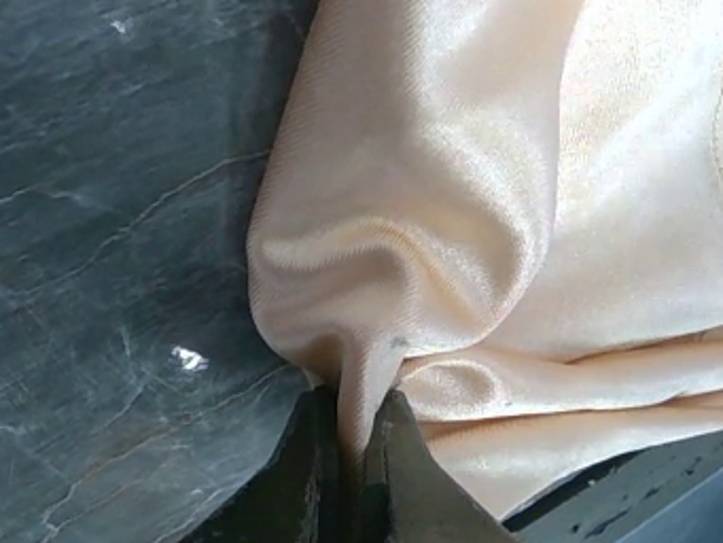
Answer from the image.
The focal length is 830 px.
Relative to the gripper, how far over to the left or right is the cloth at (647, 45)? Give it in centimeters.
4.9 cm to the right
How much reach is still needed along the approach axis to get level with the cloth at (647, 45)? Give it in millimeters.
41 mm
